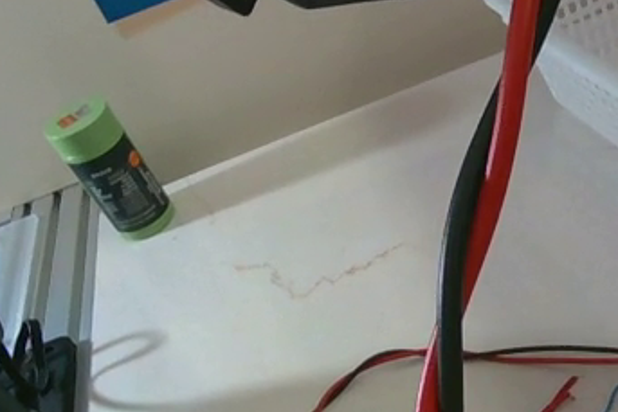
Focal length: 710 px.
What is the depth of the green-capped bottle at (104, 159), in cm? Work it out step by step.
Actual size ≈ 11.1 cm
Opposite edges: (69, 112), (158, 230)
Size in pixels = √((158 - 69)² + (230 - 112)²) = 148 px
Distance = focal length · actual size / size in pixels = 710 · 11.1 / 148 = 53.2 cm
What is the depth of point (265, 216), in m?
0.56
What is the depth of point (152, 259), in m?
0.56
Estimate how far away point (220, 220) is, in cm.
56.9
